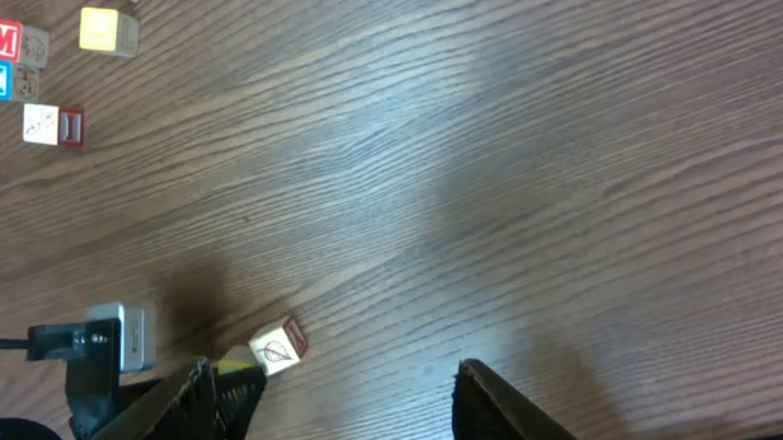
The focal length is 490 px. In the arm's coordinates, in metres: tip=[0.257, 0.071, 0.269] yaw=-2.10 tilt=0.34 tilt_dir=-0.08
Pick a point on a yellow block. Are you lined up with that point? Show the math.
Yellow block: at (99, 18)
Where the gripper would land: (389, 206)
Offset right in the picture ≈ -0.218 m
Offset up in the picture ≈ 0.137 m
Picture right, in the arm's axes = (cos(yaw), sin(yaw)) = (cos(-2.10), sin(-2.10)) = (-0.505, -0.863)
Picture up, in the arm's axes = (-sin(yaw), cos(yaw)) = (0.863, -0.505)
Move = offset right × picture right + offset up × picture up = -0.218 × (-0.505, -0.863) + 0.137 × (0.863, -0.505) = (0.228, 0.119) m
Goal = tip + move = (0.257, 0.071) + (0.228, 0.119) = (0.485, 0.190) m
Distance to move = √(0.228² + 0.119²) = 0.257 m
Lined up (within 0.02 m)? 0.257 ≥ 0.02, so no
